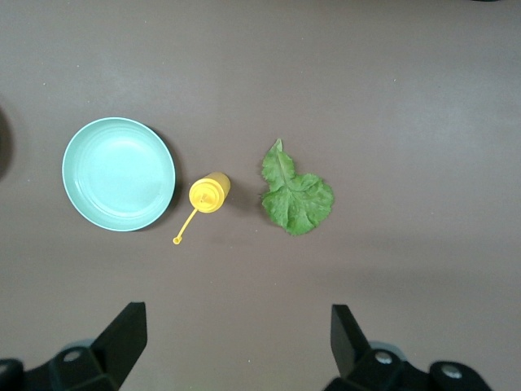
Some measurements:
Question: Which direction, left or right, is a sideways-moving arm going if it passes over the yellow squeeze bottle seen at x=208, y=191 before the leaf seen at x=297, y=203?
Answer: right

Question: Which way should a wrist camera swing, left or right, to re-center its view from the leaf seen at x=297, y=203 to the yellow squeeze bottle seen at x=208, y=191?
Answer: left

